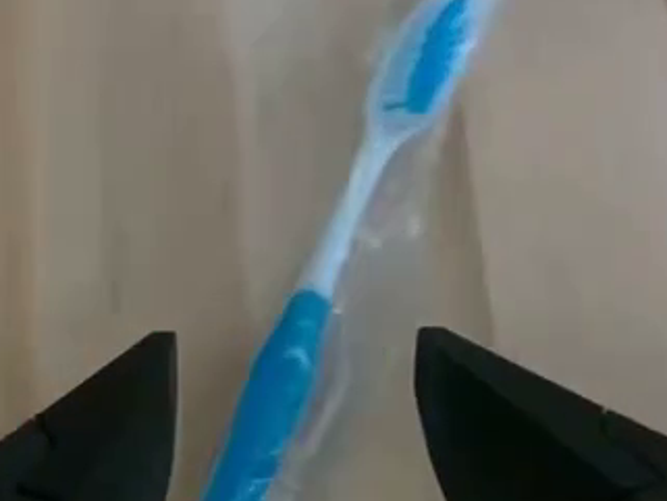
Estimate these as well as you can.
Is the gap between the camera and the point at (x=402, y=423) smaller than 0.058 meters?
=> no
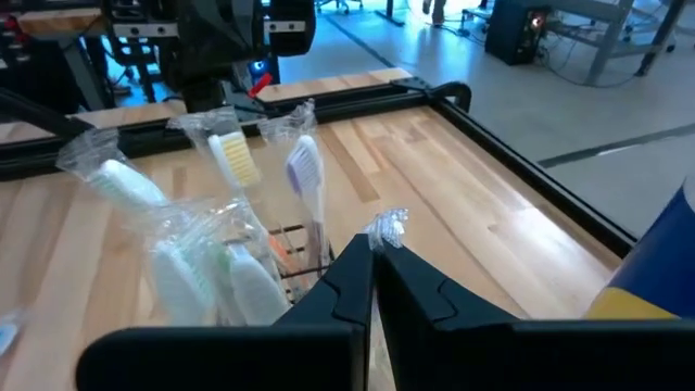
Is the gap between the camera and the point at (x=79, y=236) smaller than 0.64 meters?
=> yes
